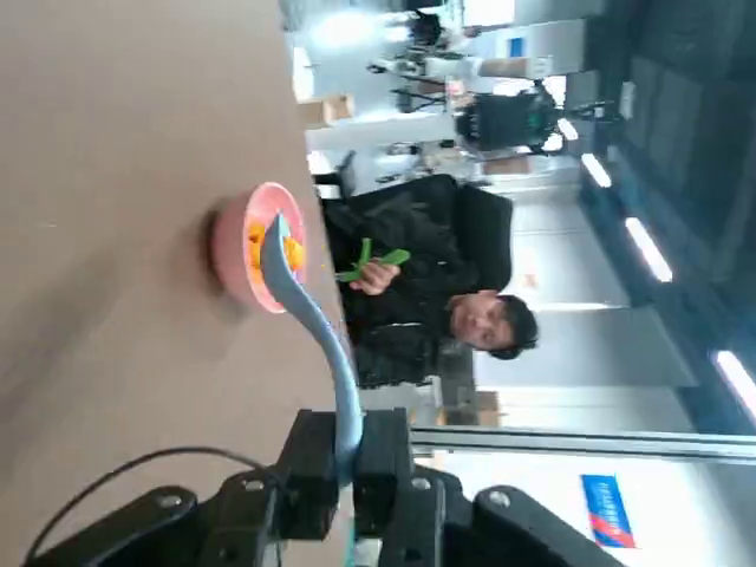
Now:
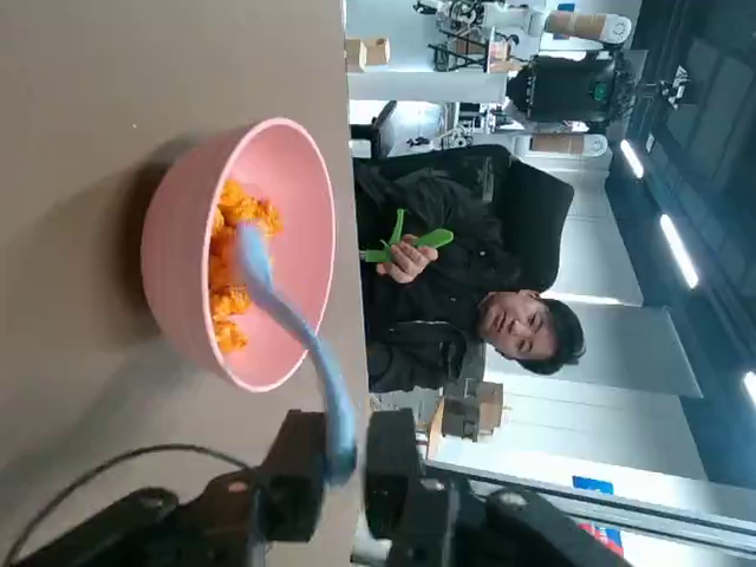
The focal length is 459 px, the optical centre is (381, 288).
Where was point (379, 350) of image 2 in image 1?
[364, 351]
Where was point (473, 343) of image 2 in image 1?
[444, 338]
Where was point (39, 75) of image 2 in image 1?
[175, 180]
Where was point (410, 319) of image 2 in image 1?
[386, 323]
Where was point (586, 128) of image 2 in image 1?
[529, 150]
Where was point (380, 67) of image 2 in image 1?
[343, 121]
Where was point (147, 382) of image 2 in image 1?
[216, 317]
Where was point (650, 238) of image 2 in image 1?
[620, 241]
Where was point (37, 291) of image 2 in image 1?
[177, 265]
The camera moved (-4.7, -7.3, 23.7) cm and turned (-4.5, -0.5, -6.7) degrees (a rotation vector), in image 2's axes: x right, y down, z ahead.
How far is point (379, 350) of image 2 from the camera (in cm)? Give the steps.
Same point in image 1: (364, 351)
Lens distortion: small
Without the rotation = (364, 351) rotated by (4.5, 0.5, 6.7) degrees = (363, 313)
Parallax in y = 313 - 350 = -37 px
Pixels from centre = 313 - 288 = 25 px
Depth = (focal length * move down - pixels from centre * move ahead) / parallax = (459 * (-7.3) - 25 * 23.7) / (-37) = (-3350.7 - 592.5) / (-37) = -3943.2 / (-37) = 106.6 cm
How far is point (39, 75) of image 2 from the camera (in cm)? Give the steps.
Same point in image 1: (175, 180)
Lens distortion: small
Without the rotation = (175, 180) rotated by (4.5, 0.5, 6.7) degrees = (191, 118)
Parallax in x = 191 - 39 = 152 px
Pixels from centre = 191 - 381 = -190 px
Depth = (focal length * move right - pixels from centre * move ahead) / parallax = (459 * (-4.7) - (-190) * 23.7) / 152 = (-2157.3 - (-4503)) / 152 = 2345.7 / 152 = 15.4 cm
